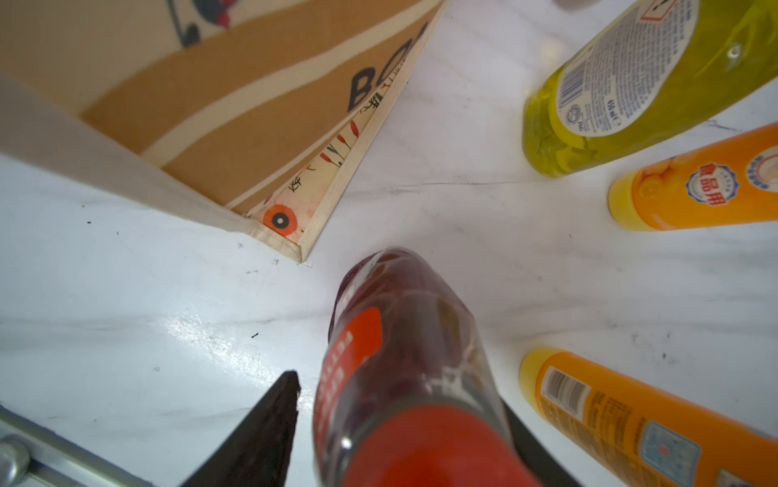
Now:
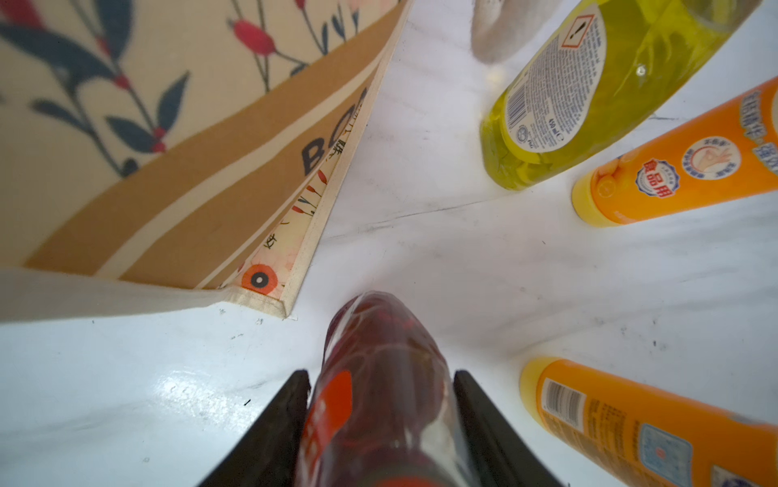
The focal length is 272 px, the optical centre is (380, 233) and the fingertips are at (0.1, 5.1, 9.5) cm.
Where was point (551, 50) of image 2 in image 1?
[627, 23]
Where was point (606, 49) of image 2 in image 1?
[696, 24]
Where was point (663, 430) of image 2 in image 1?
[672, 430]
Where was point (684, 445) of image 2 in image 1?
[692, 447]
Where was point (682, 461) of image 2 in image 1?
[686, 461]
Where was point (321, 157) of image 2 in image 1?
[365, 95]
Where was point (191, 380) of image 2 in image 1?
[204, 304]
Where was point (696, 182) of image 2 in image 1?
[756, 193]
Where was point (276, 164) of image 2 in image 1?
[327, 84]
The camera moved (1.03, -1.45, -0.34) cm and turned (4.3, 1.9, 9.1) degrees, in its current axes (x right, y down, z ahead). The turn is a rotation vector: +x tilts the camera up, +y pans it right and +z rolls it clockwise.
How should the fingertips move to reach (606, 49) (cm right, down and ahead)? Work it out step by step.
In image 1: (696, 24)
Lens distortion: small
Corrected for the turn = (696, 24) rotated by (-4.3, -1.9, -9.1) degrees = (627, 19)
Shift in y = 19 - 49 = -30 px
Pixels from centre = 19 - 233 = -214 px
Depth = (focal length * move down - pixels from centre * move ahead) / shift = (272 * (-1.45) - (-214) * (-0.34)) / (-30) = (-394.4 - 72.76) / (-30) = -467.16 / (-30) = 15.6 cm
Right of the camera ~ 13.1 cm
Down from the camera ~ -9.8 cm
Offset = (right, down, depth) - fingertips = (13.1, -9.8, 15.6) - (0.1, 5.1, 9.5) = (13.0, -14.9, 6.1) cm
Is that point where the fingertips would close? no
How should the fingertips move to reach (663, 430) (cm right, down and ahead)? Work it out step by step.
In image 1: (672, 430)
Lens distortion: small, but non-square pixels can throw off triangulation
Depth ~ 13.2 cm
Right of the camera ~ 13.8 cm
Down from the camera ~ 8.9 cm
Offset = (right, down, depth) - fingertips = (13.8, 8.9, 13.2) - (0.1, 5.1, 9.5) = (13.7, 3.8, 3.7) cm
Is that point where the fingertips would close? no
